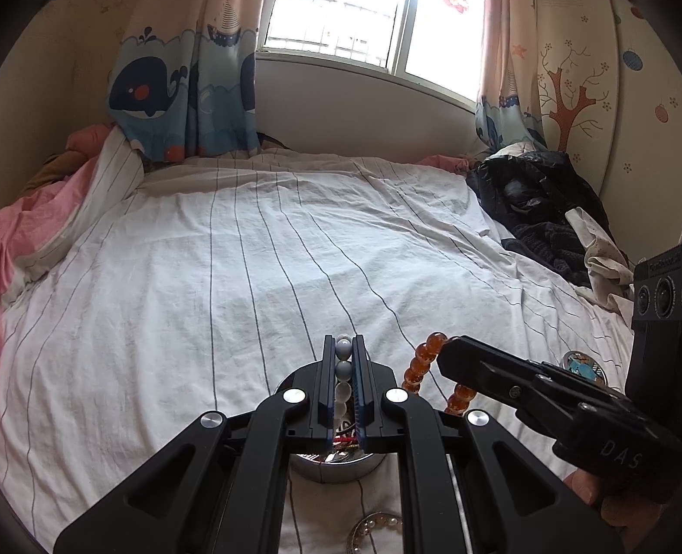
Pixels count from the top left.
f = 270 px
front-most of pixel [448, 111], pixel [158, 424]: Pixel [158, 424].
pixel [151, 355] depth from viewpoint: 8.1 inches.
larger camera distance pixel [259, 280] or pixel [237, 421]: Pixel [259, 280].
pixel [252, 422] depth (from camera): 2.6 inches.
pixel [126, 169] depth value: 19.2 inches.
